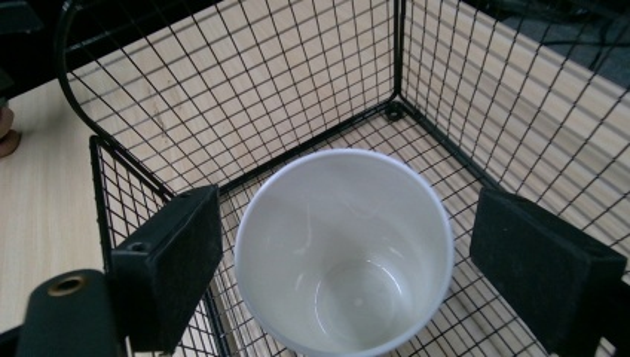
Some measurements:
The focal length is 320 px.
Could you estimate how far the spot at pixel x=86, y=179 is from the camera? about 0.301 metres
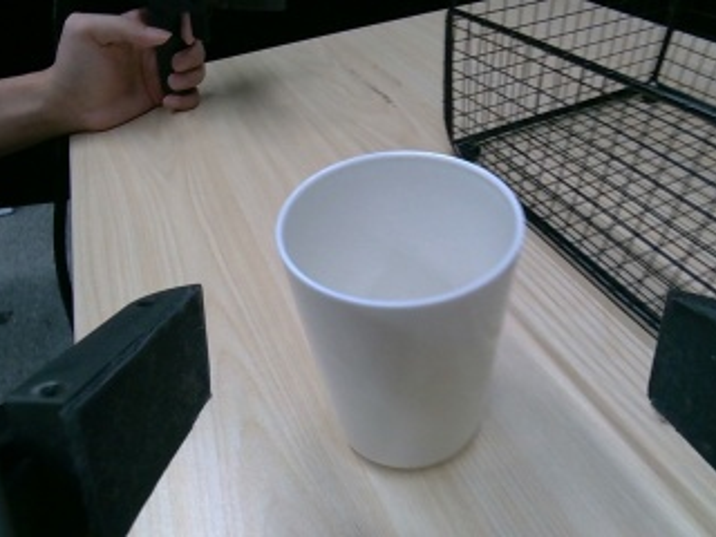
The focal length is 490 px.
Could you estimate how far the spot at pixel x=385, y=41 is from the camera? about 0.538 metres
